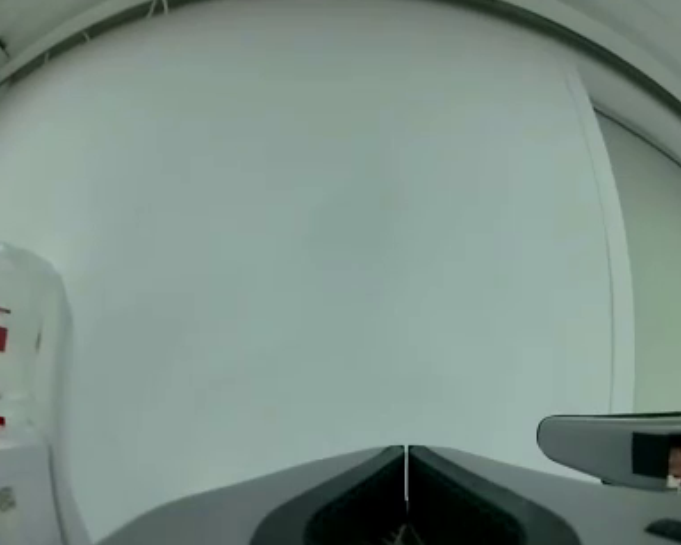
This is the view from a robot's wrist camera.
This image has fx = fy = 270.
How far into the scene is the spot at pixel (400, 138), counting from the camera? Answer in a sentence.
The estimated depth of the spot at pixel (400, 138) from the camera is 666 millimeters.
Depth of the spot at pixel (239, 89) from the viewer? Tell me briefly.
The spot at pixel (239, 89) sits 783 millimeters from the camera.
The spot at pixel (548, 325) is it farther from camera than the spot at pixel (214, 180)? True or false?
false
the spot at pixel (202, 148) vs the spot at pixel (366, 200), which is further away
Answer in a sentence.
Between the spot at pixel (202, 148) and the spot at pixel (366, 200), the more distant from the lens is the spot at pixel (202, 148).
Give me the range from the camera to the spot at pixel (635, 282). Answer in a sentence.
In this image, the depth of the spot at pixel (635, 282) is roughly 649 millimeters.
In the actual world, the spot at pixel (239, 89) is how far from the spot at pixel (214, 180)? Answer in a sentence.
Measured in 3D, the distance from the spot at pixel (239, 89) to the spot at pixel (214, 180) is 355 millimeters.
